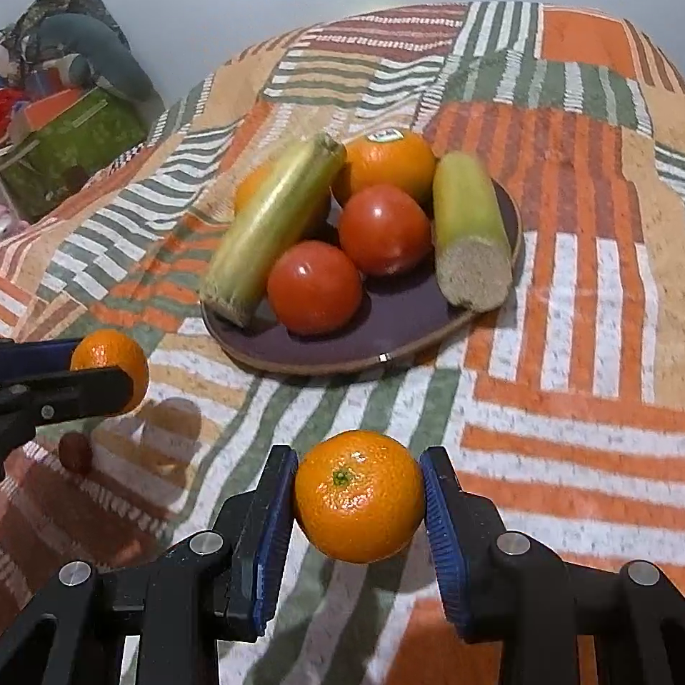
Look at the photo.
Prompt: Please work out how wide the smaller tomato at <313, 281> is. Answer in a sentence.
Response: It measures about 4.5 centimeters.

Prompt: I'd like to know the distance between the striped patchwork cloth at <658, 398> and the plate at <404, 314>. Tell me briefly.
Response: roughly 12.8 centimeters

